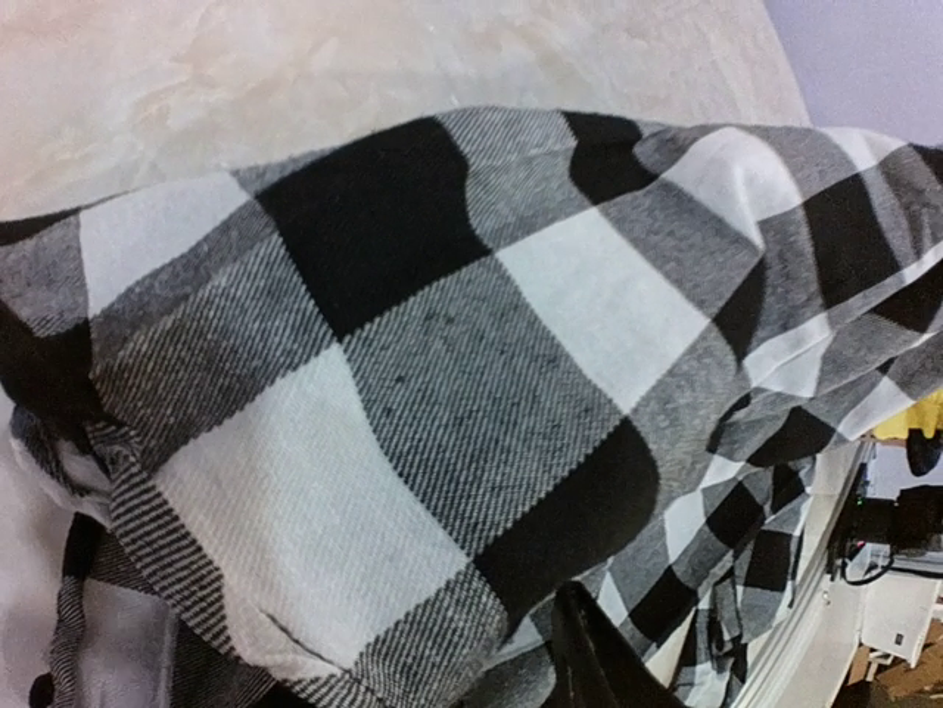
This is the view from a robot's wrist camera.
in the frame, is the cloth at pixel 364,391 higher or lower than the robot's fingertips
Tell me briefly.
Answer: In the frame, the cloth at pixel 364,391 appears higher than the robot's fingertips.
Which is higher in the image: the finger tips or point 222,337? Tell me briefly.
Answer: In the image, point 222,337 appears higher than the finger tips.
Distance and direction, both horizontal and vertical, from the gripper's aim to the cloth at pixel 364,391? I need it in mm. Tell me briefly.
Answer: Just 16mm to the left and 49mm up.
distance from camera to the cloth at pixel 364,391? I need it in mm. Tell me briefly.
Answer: Looks like 74mm.
